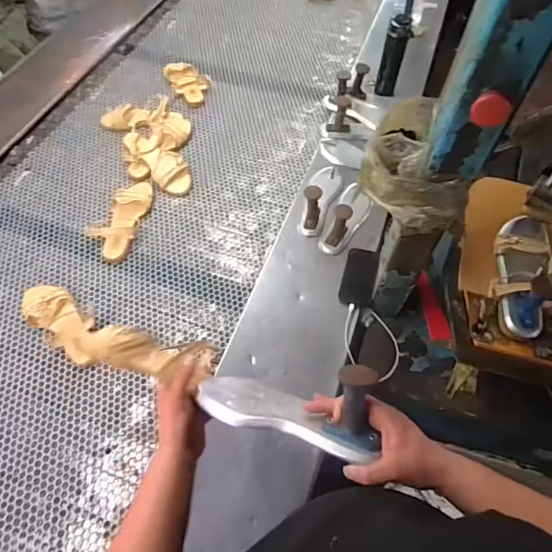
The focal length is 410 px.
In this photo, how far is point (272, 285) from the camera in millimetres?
941

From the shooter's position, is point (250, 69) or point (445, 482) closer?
point (445, 482)

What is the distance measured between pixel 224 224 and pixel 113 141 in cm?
47.4

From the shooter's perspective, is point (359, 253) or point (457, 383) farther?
point (359, 253)

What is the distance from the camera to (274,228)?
41.78 inches

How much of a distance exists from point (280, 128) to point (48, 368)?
91.7 centimetres

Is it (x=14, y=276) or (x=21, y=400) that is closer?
(x=21, y=400)

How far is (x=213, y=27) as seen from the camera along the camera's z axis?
160.2 centimetres

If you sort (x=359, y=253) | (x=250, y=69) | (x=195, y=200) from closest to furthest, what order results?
(x=359, y=253) → (x=195, y=200) → (x=250, y=69)

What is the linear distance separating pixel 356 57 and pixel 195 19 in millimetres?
663

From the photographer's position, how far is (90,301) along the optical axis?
0.957 metres

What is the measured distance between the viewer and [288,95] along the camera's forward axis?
1.366 metres

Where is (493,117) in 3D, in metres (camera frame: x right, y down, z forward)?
(0.242, -0.176, 0.460)

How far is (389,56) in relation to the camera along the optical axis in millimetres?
1221

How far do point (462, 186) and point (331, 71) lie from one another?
3.408 feet

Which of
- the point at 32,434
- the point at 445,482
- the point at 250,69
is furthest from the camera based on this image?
the point at 250,69

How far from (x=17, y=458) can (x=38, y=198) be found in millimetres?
676

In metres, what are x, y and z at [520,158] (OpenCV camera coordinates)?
(1.137, -0.547, 1.927)

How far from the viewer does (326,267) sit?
3.151ft

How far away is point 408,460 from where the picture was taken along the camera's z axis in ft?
1.464

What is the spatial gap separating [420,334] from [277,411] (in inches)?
20.04

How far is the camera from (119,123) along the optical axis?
4.146 ft

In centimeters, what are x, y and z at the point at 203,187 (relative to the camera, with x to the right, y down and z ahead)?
(-20.3, -24.8, 115.3)
